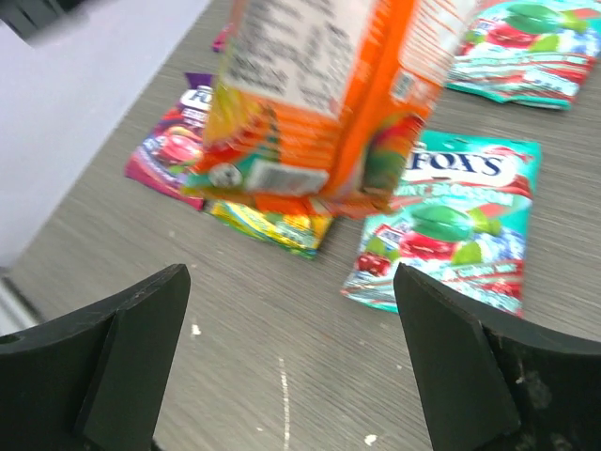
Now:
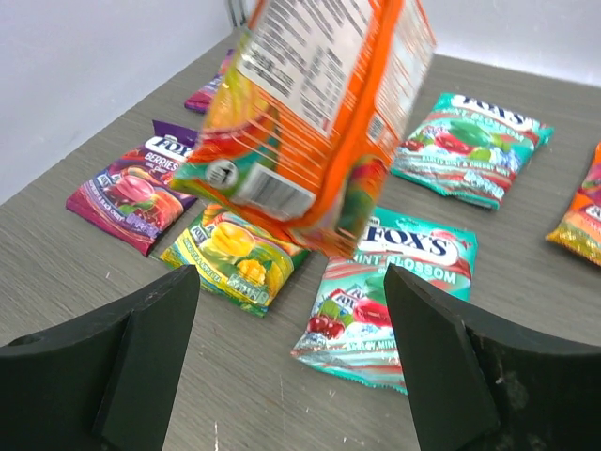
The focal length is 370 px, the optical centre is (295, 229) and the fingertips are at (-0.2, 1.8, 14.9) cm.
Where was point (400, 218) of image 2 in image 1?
[448, 138]
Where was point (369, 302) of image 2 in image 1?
[415, 235]
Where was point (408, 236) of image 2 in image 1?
[457, 158]
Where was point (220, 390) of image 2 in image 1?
[281, 328]
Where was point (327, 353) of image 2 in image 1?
[375, 290]
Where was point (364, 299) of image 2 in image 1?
[410, 233]
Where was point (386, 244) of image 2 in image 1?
[432, 171]
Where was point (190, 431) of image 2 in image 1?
[260, 365]
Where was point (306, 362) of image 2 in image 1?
[356, 299]
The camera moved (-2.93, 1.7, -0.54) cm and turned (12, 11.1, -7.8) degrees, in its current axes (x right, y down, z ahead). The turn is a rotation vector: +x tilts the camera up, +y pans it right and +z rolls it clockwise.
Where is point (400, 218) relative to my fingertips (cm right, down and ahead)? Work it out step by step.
In image 1: (448, 138)
Lens distortion: small
Corrected for the turn = (448, 138) rotated by (-12, -11.1, 7.8) degrees = (372, 235)
Shift in x = 372 - 400 = -28 px
Pixels from centre = 372 - 295 = 77 px
Depth = (focal length * move right - pixels from centre * move ahead) / shift = (370 * (-2.93) - 77 * (-0.54)) / (-28) = (-1084.1 - (-41.58)) / (-28) = -1042.52 / (-28) = 37.2 cm
Right of the camera = (x - centre x) * depth / focal length = (400 - 295) * 37.2 / 370 = 10.6 cm
Down from the camera = (y - centre y) * depth / focal length = (218 - 229) * 37.2 / 370 = -1.1 cm
Offset = (right, down, depth) - fingertips = (10.6, -1.1, 37.2) - (-0.2, 1.8, 14.9) = (10.8, -2.9, 22.3) cm
Between the fingers? no
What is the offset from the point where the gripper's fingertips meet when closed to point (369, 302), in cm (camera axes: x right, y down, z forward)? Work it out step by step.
In image 1: (415, 235)
Lens distortion: small
Corrected for the turn = (415, 235) rotated by (-12, -11.1, 7.8) degrees = (335, 323)
Shift in x = 335 - 369 = -34 px
Pixels from centre = 335 - 295 = 40 px
Depth = (focal length * move right - pixels from centre * move ahead) / shift = (370 * (-2.93) - 40 * (-0.54)) / (-34) = (-1084.1 - (-21.6)) / (-34) = -1062.5 / (-34) = 31.2 cm
Right of the camera = (x - centre x) * depth / focal length = (369 - 295) * 31.2 / 370 = 6.2 cm
Down from the camera = (y - centre y) * depth / focal length = (302 - 229) * 31.2 / 370 = 6.2 cm
Offset = (right, down, depth) - fingertips = (6.2, 6.2, 31.2) - (-0.2, 1.8, 14.9) = (6.4, 4.4, 16.3) cm
Between the fingers? no
